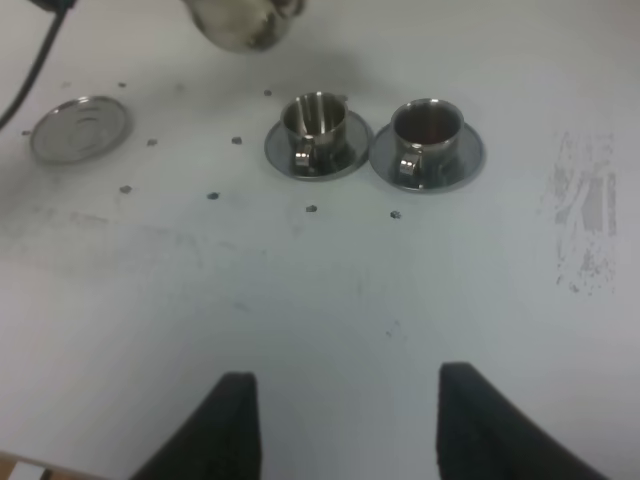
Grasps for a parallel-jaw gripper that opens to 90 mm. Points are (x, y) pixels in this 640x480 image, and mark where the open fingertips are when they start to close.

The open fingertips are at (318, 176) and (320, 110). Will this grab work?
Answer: Yes

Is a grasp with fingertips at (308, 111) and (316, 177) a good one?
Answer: Yes

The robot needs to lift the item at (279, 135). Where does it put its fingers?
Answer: [[265, 150], [363, 135]]

